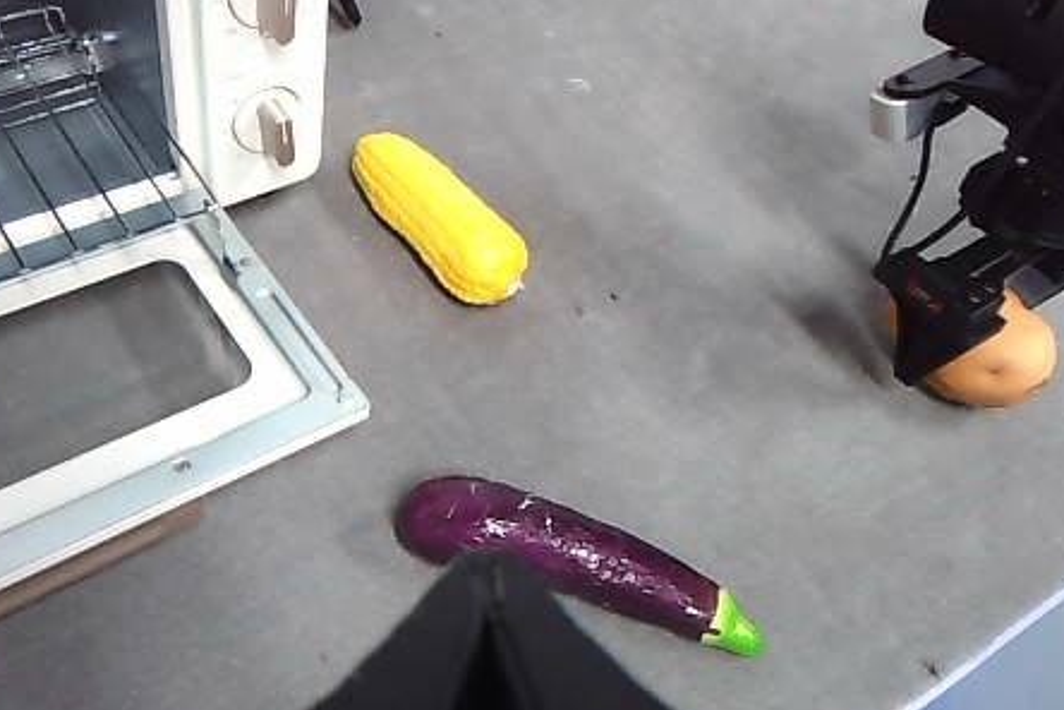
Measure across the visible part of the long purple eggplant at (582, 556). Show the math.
True size ≈ 15.7 cm
Opposite edges: (400, 501), (737, 604)
Size in the image = √((737 − 400)² + (604 − 501)²) = 352 px
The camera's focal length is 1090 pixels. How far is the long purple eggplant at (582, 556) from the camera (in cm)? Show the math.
Depth = focal length × true size / size in the image = 1090 × 15.7 / 352 = 48.6 cm
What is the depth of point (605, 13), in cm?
76.5
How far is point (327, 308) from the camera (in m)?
0.577
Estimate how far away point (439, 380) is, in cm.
56.1
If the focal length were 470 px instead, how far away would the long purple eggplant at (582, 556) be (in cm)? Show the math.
Depth = focal length × true size / size in the image = 470 × 15.7 / 352 = 21.0 cm
